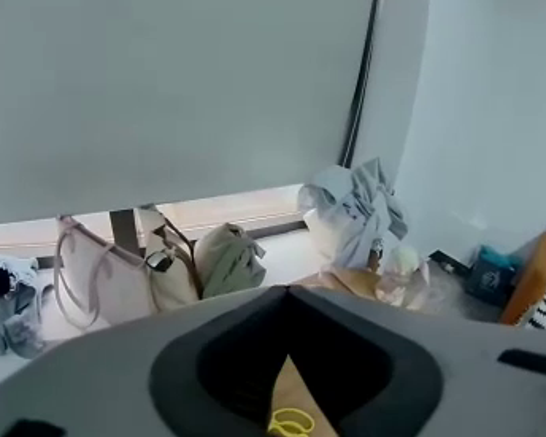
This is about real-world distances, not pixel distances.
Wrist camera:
Please determine how far apart point (162, 67) and point (437, 145) are. No need to be exact. Spell it out. one hundred thirteen centimetres
Find the real distance, not the image one, between point (430, 290) and point (91, 159). No need to be exact. Spell it out. one hundred eighty-two centimetres
Point (91, 159) vs point (437, 145), which is nearer the lens? point (91, 159)
Which of point (430, 290) and point (353, 37) is at the greater distance from the camera? point (430, 290)
Compute the depth of point (367, 267) in camera coordinates. No need to be exact. Spell it out. eighty-four centimetres
What distance is point (316, 164) from the camera at? No need to be exact. Spell it out. ninety-nine centimetres
